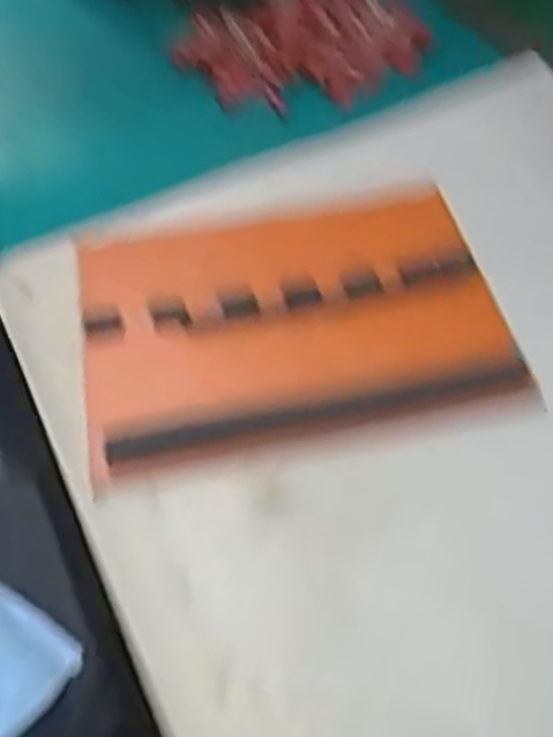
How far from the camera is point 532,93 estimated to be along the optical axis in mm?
428

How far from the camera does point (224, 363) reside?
1.148 ft

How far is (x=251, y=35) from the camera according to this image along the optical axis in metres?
0.47

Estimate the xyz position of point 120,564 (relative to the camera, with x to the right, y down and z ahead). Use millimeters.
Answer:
(-52, 66, 303)

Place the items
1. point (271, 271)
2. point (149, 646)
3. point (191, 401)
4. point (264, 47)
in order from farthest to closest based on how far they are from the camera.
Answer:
point (264, 47)
point (271, 271)
point (191, 401)
point (149, 646)

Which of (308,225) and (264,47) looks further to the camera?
(264,47)

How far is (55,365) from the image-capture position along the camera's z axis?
35.0 centimetres

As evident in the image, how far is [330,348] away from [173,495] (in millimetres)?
86

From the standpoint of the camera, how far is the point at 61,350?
1.159 feet

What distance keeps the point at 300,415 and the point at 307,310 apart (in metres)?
0.05

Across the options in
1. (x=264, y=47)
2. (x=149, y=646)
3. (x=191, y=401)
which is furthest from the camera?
(x=264, y=47)

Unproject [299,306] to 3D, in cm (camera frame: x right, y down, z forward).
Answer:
(1.0, -2.7, 36.6)

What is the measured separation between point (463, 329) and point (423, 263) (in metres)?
0.04

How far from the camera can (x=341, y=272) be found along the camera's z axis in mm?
375

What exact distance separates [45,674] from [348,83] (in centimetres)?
35.4

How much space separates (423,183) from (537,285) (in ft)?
0.25

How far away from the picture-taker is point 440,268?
14.67 inches

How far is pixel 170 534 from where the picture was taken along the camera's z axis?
0.30 meters

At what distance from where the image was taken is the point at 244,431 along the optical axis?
0.33m

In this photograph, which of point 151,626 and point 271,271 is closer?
point 151,626

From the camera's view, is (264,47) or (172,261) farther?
(264,47)

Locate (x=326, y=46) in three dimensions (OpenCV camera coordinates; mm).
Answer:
(28, -181, 471)

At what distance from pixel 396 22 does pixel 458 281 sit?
20.9 centimetres
